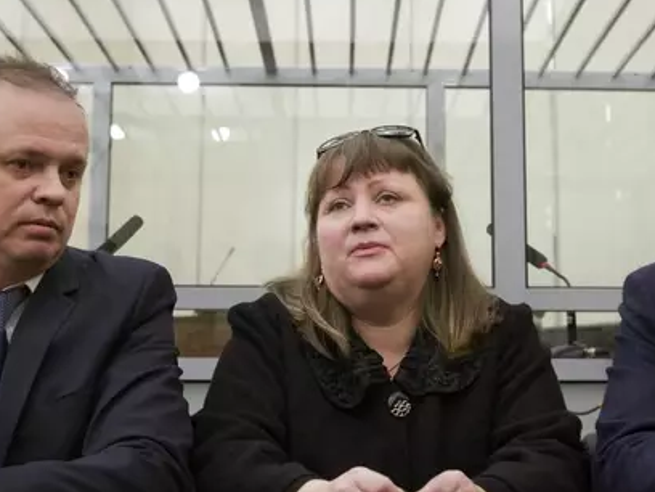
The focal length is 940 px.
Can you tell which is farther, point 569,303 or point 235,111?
point 235,111

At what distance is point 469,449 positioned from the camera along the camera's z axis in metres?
1.54

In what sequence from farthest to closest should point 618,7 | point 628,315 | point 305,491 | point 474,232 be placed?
point 618,7
point 474,232
point 628,315
point 305,491

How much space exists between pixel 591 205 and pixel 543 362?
1.44 metres

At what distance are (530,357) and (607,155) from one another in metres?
1.59

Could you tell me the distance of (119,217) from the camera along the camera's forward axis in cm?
315

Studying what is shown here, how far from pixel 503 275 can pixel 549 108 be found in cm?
59

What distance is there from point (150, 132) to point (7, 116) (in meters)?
1.78

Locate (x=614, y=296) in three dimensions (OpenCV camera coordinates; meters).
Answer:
(0.85, 0.15, 2.73)

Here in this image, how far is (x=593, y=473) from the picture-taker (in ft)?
4.93

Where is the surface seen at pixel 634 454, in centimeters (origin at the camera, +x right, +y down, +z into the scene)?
(45, 31, 135)

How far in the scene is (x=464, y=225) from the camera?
1.95 meters

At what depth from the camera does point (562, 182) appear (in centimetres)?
289

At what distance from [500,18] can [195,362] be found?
1.38 metres

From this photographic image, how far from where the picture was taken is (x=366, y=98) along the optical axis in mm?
3343

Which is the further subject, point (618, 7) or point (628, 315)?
point (618, 7)

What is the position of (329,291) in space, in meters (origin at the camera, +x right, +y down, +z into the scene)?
(0.00, 0.08, 1.70)

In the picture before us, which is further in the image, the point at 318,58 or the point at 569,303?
the point at 318,58

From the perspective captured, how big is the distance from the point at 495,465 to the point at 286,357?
413 mm

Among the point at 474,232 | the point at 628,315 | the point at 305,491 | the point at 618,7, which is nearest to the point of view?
the point at 305,491

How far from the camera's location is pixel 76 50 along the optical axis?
11.1 ft

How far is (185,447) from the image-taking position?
1.43 meters

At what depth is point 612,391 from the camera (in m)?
1.51
